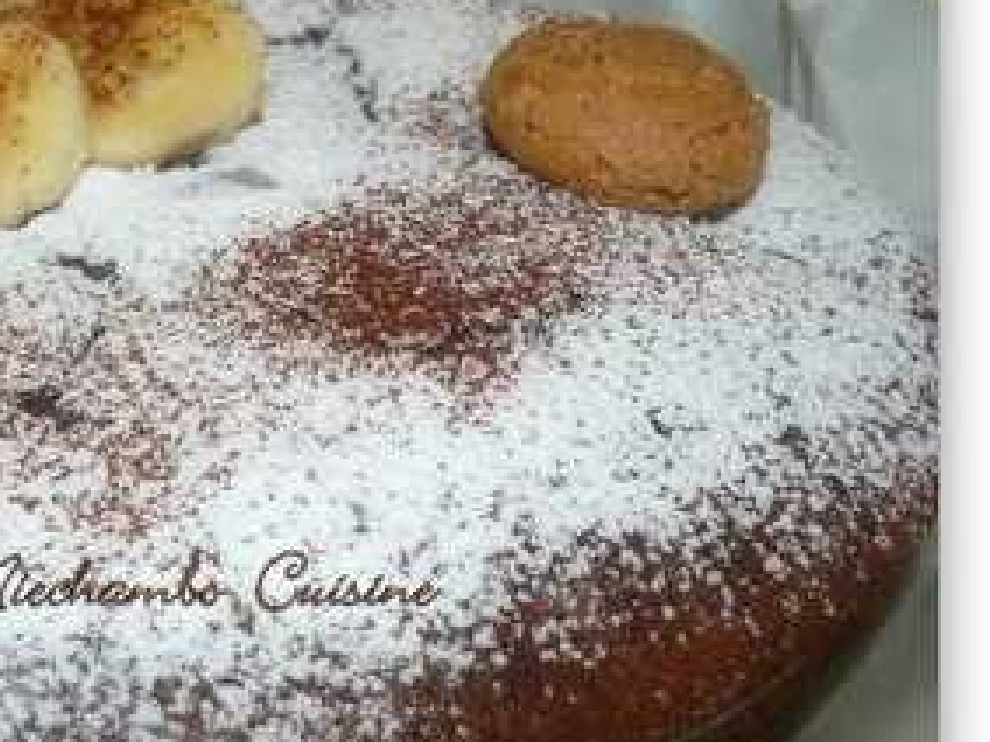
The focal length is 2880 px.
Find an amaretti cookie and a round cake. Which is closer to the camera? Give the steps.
Amaretti cookie: pixel (627, 113), depth: about 35.2 cm
Round cake: pixel (110, 498), depth: about 31.4 cm
Comparison: 31.4 < 35.2
Answer: round cake
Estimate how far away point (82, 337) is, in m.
0.34
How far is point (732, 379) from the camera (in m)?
0.33
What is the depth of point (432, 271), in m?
0.34
